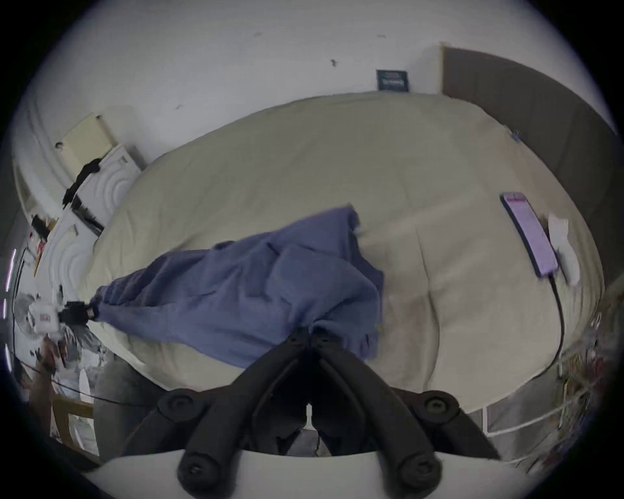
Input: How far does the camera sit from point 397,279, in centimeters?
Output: Maybe 18.9 centimeters.
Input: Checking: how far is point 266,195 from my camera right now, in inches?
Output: Estimated at 12.4 inches.
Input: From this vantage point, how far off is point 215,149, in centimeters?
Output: Roughly 56.1 centimeters from the viewpoint.
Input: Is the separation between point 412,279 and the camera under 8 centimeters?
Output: no
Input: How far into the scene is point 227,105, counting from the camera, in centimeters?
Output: It's about 80.5 centimeters away.
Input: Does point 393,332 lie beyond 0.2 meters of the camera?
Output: no
